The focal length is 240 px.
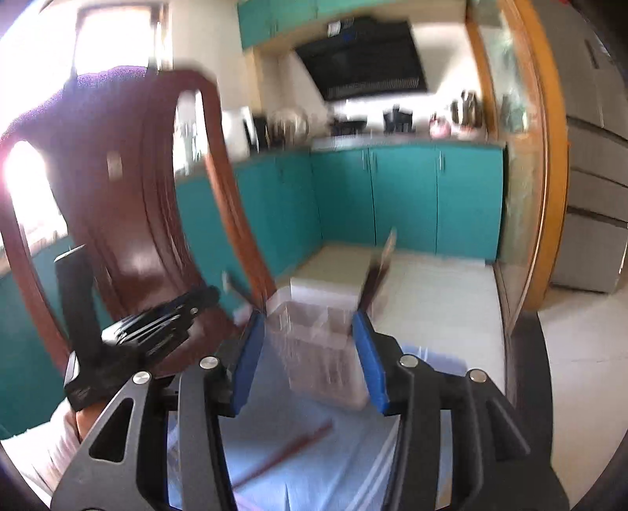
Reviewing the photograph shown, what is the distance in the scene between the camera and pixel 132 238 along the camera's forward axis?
26.4cm

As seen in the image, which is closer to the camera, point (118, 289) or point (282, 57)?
point (118, 289)

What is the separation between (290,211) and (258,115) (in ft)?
2.168

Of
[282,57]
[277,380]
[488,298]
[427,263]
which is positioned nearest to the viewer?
[277,380]

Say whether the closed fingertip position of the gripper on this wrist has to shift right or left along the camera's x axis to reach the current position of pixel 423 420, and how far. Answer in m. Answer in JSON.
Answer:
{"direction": "right", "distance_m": 0.031}

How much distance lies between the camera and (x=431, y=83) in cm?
126.5

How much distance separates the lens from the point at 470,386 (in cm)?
6.0

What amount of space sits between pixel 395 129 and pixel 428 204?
1.807ft

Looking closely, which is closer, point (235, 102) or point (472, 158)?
point (472, 158)

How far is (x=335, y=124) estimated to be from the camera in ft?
4.930

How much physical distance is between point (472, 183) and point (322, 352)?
4.312 feet

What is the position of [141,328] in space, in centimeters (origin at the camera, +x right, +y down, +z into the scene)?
(-17.5, 7.7, 19.7)

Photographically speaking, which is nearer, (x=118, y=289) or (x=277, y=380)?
(x=118, y=289)

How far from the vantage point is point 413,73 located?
121.6cm

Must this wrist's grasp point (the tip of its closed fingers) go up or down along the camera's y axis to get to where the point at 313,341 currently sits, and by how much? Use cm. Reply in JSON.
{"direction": "down", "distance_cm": 6.4}

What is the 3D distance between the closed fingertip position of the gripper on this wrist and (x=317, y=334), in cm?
13.7

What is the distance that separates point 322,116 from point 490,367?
204.3cm

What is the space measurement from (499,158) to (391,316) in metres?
1.043

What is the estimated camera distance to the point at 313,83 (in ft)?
5.571

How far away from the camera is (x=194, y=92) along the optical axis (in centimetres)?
31.5

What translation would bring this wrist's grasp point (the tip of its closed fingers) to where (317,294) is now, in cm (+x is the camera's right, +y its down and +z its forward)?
(0.7, 1.8, 19.6)

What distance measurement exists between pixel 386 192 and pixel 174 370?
1411mm

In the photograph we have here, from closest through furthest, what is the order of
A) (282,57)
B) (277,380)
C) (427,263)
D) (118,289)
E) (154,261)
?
(118,289) < (154,261) < (277,380) < (427,263) < (282,57)

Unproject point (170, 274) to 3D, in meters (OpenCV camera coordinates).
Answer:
(-0.206, 0.030, 0.311)

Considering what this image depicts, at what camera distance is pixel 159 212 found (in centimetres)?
29.6

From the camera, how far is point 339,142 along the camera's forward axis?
55.05 inches

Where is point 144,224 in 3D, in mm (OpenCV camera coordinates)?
(-233, -41, 278)
